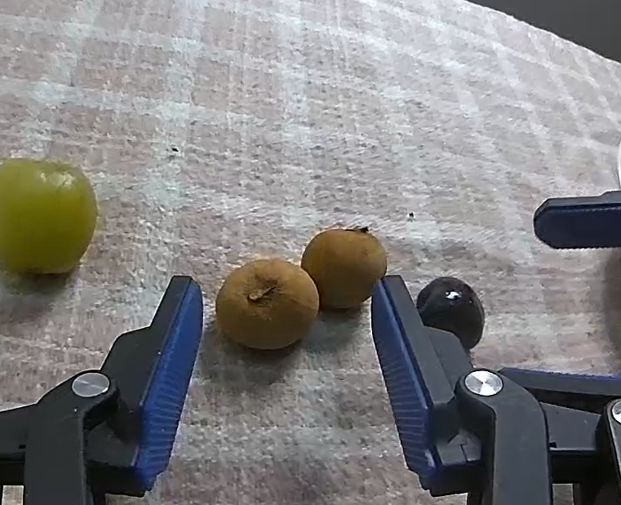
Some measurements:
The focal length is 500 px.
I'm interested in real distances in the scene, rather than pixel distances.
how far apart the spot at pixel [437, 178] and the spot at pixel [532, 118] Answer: about 10.4 cm
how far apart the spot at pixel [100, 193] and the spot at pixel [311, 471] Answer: about 10.5 cm
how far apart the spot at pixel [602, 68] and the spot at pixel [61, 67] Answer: about 40.9 cm
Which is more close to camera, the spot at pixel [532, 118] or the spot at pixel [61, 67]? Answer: the spot at pixel [61, 67]
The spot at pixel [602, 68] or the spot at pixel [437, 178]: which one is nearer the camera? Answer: the spot at pixel [437, 178]
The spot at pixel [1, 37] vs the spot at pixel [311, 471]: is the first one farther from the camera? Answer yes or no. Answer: yes
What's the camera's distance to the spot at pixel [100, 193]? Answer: about 15.0 cm
